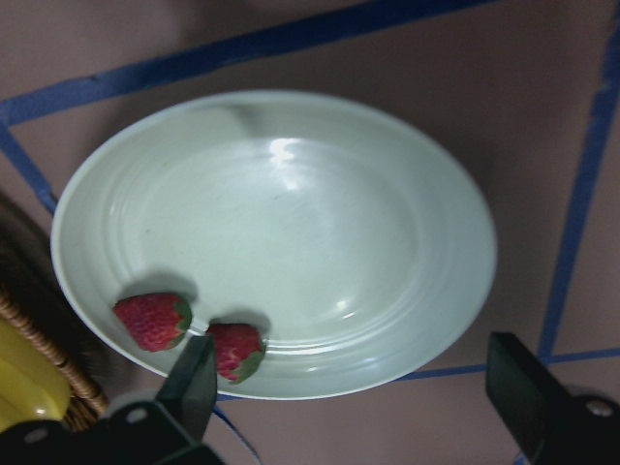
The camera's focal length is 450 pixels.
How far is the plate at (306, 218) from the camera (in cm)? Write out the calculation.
Physical size ~ 18.5 cm
Edges: (51, 245), (495, 245)
Size in pixels = 495 - 51 = 444 px
Depth = focal length * physical size / size in pixels = 450 * 18.5 / 444 = 18.8 cm
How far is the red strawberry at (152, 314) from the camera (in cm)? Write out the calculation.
Physical size ~ 2.9 cm
Edges: (148, 294), (160, 350)
Size in pixels = sqrt((160 - 148)**2 + (350 - 294)**2) = 57 px
Depth = focal length * physical size / size in pixels = 450 * 2.9 / 57 = 22.9 cm
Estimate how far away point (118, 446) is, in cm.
8.9
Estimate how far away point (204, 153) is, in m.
0.18
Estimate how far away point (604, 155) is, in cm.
18.7
